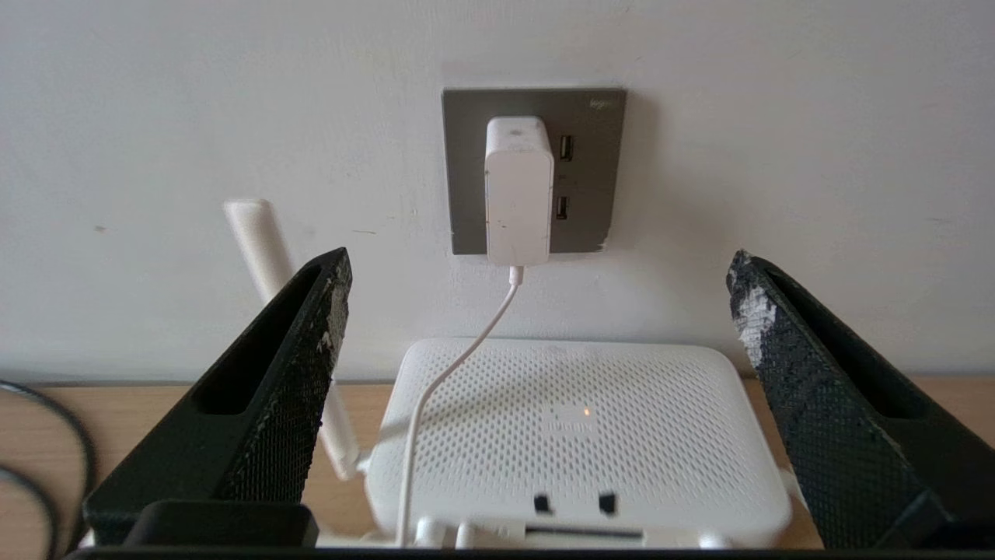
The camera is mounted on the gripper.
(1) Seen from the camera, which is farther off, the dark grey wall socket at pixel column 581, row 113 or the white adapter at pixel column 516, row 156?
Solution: the dark grey wall socket
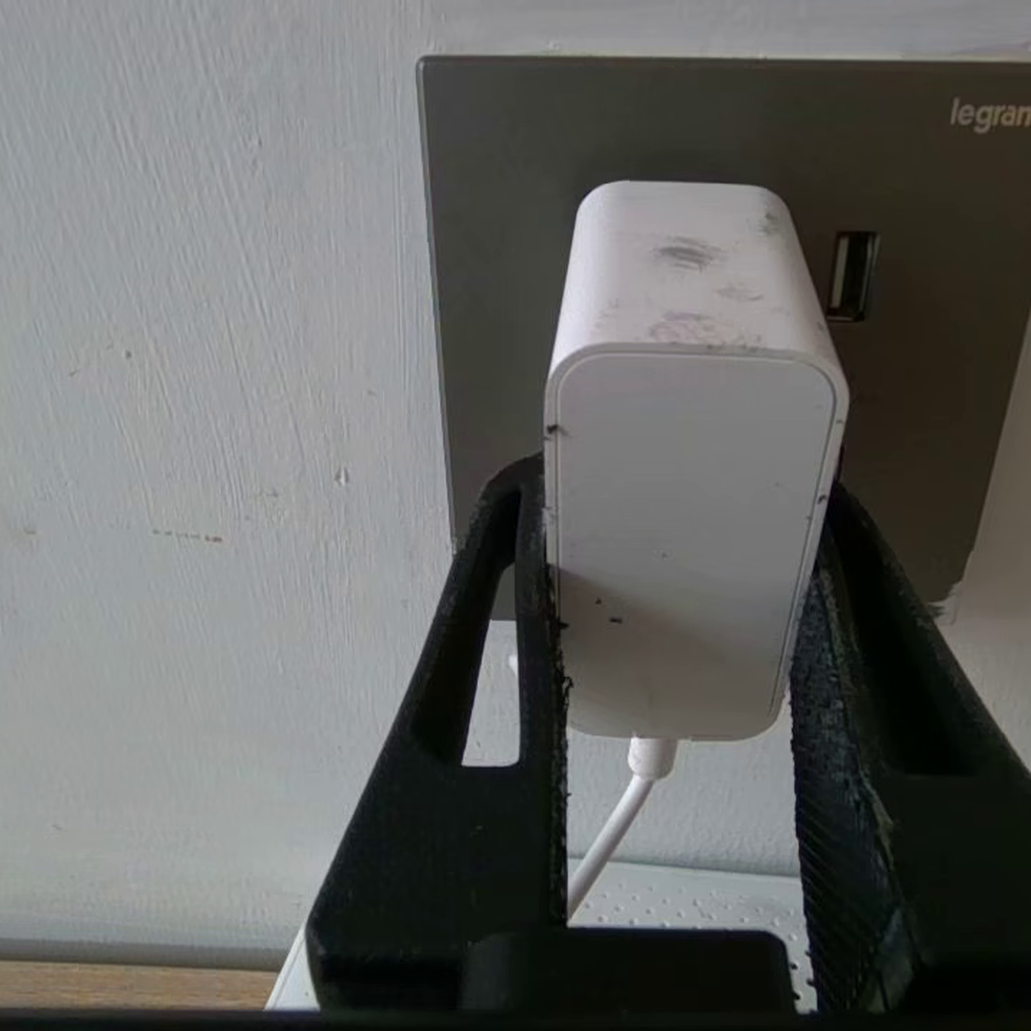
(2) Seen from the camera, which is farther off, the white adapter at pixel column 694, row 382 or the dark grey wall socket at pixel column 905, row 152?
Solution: the dark grey wall socket
